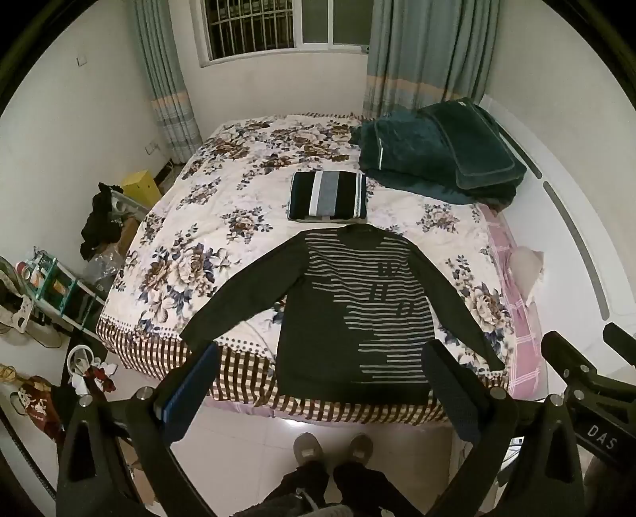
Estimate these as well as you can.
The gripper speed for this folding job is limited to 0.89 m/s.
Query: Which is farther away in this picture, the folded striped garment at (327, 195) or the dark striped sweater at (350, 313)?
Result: The folded striped garment
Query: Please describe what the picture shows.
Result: The picture shows a bedroom viewed from above, with clothing laid on a floral-patterned bed, black robotic arms in the foreground, and a person's feet visible on the floor.
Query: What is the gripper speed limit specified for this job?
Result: 0.89 m/s.
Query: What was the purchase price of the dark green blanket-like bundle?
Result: Cannot be determined from the photo.
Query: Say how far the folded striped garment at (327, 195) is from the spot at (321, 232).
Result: About 0.147 metres
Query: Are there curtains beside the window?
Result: Yes, curtains hang beside the window.
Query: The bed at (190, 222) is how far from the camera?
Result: About 0.937 metres
